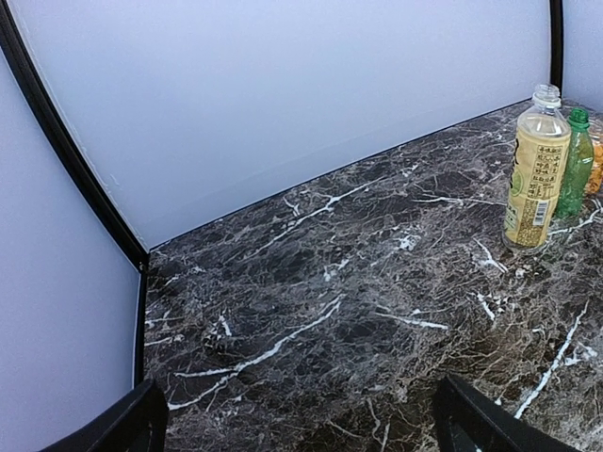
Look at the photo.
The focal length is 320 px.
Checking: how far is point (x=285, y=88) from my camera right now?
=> approx. 533 mm
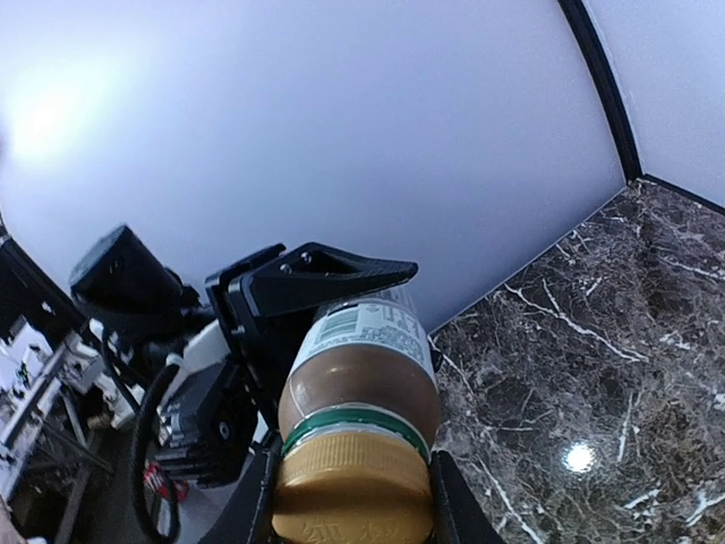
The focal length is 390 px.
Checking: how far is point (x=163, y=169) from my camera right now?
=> approx. 513 mm
